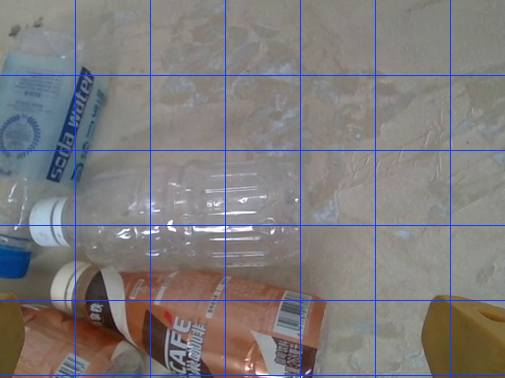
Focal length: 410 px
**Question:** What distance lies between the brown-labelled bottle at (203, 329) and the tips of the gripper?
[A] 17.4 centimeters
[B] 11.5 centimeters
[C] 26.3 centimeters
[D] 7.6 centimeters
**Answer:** B

